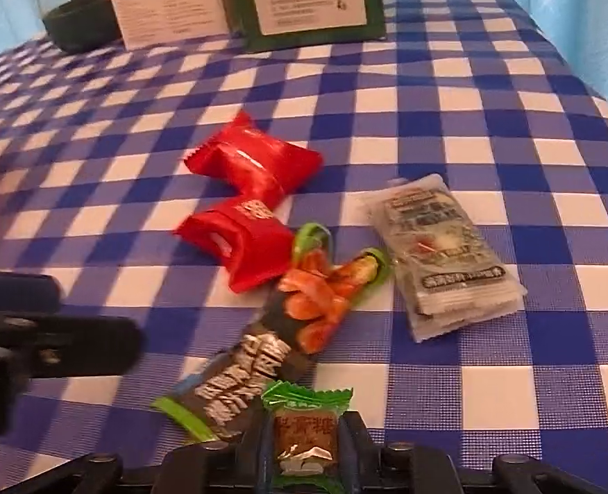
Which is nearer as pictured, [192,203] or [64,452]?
[64,452]

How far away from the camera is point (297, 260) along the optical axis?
21.7 centimetres

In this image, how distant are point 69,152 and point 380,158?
23.8 cm

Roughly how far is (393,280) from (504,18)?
14.01 inches

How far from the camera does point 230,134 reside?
287 millimetres

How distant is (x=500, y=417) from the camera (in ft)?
0.554

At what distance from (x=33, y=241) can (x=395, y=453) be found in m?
0.280

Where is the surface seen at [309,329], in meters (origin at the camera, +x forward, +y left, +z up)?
(0.186, -0.002, -0.030)

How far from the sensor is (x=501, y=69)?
13.92 inches

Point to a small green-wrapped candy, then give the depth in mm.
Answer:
(303,429), 129 mm

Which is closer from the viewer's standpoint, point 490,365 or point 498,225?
point 490,365

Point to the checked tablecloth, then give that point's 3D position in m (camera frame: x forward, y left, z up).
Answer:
(548, 151), at (0.280, -0.143, 0.059)

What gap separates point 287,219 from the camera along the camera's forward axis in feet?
0.881

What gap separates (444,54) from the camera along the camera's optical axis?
0.388 m

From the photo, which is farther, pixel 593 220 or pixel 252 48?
pixel 252 48

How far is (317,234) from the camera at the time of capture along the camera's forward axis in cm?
23.7

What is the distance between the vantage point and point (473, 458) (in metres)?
0.159

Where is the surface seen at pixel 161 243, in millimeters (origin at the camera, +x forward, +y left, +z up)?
(271, 76, 3)

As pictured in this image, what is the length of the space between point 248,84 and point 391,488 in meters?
0.358
